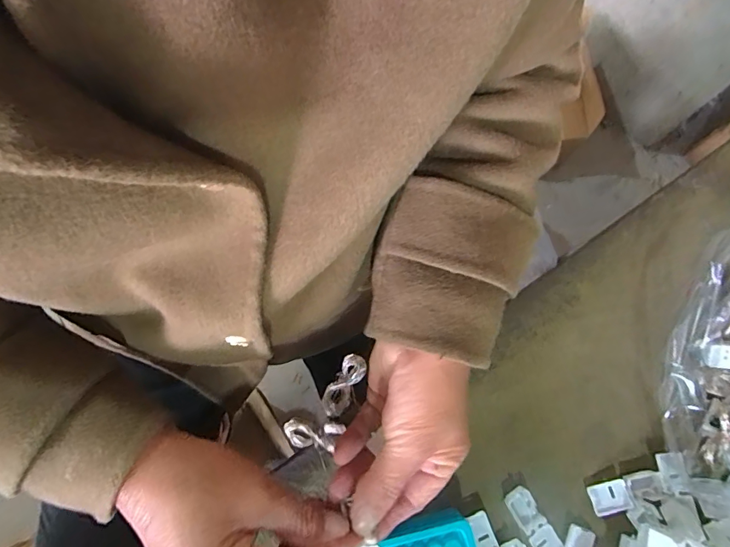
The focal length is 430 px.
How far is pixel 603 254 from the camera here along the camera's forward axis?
0.377 metres

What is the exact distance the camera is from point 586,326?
364 mm

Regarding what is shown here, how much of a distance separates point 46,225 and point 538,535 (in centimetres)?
35.1

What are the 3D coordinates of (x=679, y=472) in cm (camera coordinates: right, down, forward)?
(22.9, 14.4, 32.5)

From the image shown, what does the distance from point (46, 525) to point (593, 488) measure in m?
0.436

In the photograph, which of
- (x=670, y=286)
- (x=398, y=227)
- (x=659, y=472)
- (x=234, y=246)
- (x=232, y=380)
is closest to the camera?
(x=234, y=246)

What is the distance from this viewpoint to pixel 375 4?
0.513ft

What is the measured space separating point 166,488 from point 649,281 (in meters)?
0.385

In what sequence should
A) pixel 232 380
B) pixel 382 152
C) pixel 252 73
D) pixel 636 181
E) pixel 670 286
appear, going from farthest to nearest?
pixel 636 181
pixel 232 380
pixel 670 286
pixel 382 152
pixel 252 73

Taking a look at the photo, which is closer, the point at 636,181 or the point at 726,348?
the point at 726,348

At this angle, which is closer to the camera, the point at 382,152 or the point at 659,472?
the point at 382,152

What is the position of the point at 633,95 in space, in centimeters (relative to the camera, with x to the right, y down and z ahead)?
(71.4, -47.4, 113.9)

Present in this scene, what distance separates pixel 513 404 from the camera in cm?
34.7

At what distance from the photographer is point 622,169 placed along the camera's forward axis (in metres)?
1.191

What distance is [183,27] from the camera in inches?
4.71

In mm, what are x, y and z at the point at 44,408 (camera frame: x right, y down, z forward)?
(-162, 68, 222)

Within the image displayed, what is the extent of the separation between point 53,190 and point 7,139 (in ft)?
0.212

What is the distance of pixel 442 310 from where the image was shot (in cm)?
24.6

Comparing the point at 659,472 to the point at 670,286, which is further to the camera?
the point at 670,286

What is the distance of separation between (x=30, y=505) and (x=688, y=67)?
1718 mm

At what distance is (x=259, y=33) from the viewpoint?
0.136m

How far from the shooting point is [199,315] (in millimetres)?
224

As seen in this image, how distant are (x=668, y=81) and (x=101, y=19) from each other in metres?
1.261
